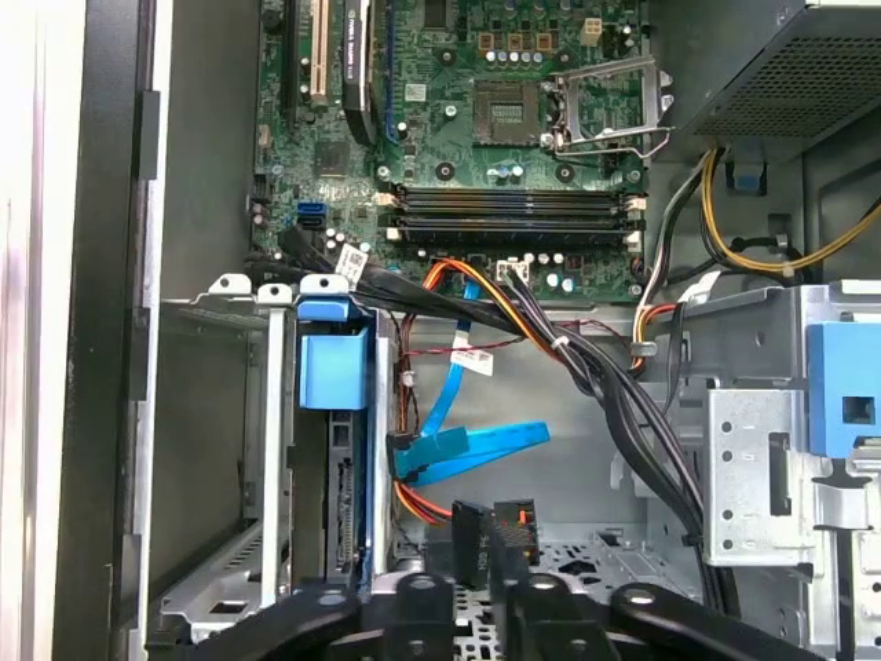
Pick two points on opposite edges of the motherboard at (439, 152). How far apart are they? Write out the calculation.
Physical size ≈ 23.5 cm
Opposite edges: (256, 152), (639, 152)
Size in the image = 639 - 256 = 383 px
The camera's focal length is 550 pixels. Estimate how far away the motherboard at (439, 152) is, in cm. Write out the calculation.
Distance = focal length * physical size / size in the image = 550 * 23.5 / 383 = 33.7 cm
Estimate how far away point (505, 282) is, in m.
0.306
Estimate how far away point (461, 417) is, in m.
0.351
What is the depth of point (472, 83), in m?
0.344
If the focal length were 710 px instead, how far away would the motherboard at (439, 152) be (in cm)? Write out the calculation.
Distance = focal length * physical size / size in the image = 710 * 23.5 / 383 = 43.6 cm
